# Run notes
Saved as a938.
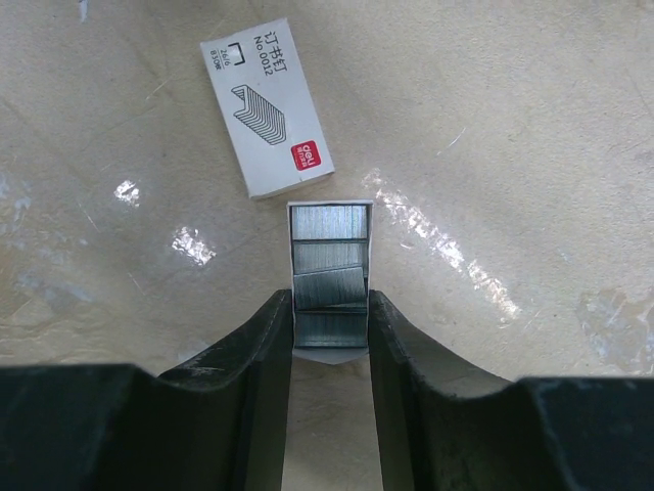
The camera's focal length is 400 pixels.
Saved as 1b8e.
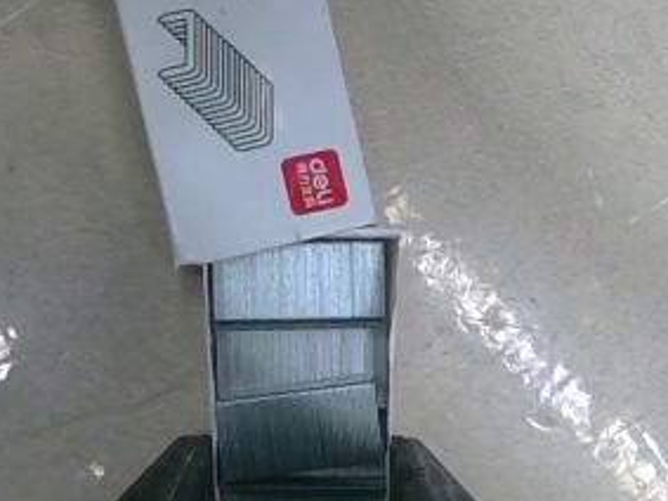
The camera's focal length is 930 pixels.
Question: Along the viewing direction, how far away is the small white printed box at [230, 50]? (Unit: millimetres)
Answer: 145 millimeters

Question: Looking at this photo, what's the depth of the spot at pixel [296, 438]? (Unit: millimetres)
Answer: 136 millimeters

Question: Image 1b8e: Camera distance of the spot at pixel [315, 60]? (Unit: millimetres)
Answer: 146 millimeters

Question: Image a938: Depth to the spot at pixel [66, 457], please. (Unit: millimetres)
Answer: 30 millimeters

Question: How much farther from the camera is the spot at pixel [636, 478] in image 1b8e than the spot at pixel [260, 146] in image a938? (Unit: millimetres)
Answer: 23 millimeters

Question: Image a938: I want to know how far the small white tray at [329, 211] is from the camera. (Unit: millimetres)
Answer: 141 millimeters

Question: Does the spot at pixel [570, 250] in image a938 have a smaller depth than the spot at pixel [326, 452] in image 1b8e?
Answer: No

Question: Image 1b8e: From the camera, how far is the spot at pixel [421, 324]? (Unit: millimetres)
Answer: 154 millimeters

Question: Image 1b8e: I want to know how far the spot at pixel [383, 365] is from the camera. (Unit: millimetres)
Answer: 144 millimeters

